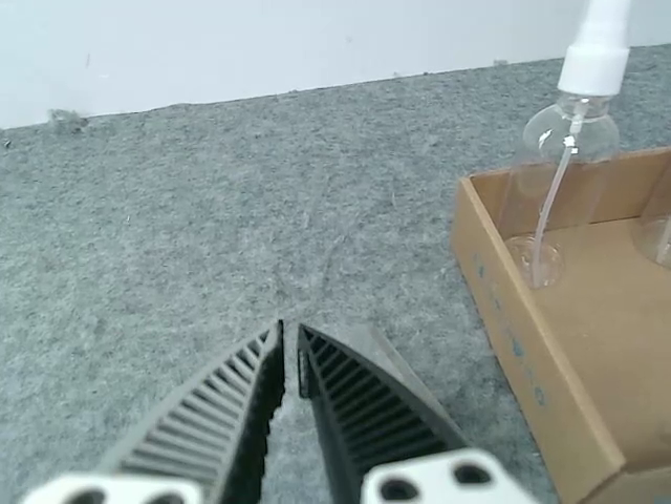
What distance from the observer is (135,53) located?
515 mm

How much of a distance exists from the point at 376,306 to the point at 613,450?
17.1 cm

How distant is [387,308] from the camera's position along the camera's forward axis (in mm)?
323

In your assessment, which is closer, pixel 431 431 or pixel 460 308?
pixel 431 431

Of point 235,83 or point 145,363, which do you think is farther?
point 235,83

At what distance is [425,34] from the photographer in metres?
0.51

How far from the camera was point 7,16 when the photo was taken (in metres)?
0.48

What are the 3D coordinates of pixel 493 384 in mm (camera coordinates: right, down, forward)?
(93, 75, 278)

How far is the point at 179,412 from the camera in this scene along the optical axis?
96 mm

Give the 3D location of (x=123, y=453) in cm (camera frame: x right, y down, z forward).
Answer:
(-3.9, 3.6, 8.7)

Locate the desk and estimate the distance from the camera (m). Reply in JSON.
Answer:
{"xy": [158, 210], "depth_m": 0.412}

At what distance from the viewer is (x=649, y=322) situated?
289 mm

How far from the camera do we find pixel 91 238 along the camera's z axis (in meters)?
0.39

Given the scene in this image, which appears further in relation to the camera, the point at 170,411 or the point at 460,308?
the point at 460,308

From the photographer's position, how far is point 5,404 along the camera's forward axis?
0.29 meters

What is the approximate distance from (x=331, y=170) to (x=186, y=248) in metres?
0.14

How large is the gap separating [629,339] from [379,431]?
0.837 feet

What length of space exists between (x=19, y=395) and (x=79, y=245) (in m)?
0.13
